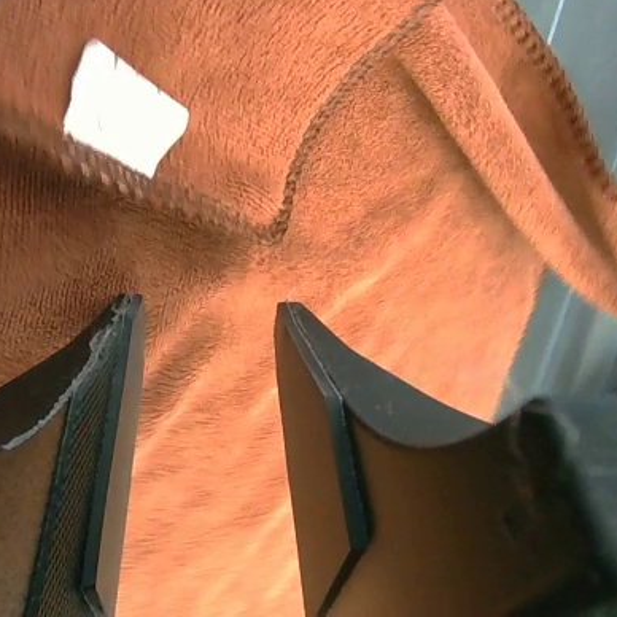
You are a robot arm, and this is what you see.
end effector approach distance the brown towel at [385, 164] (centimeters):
6
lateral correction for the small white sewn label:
left
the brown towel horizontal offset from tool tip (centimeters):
right: 5
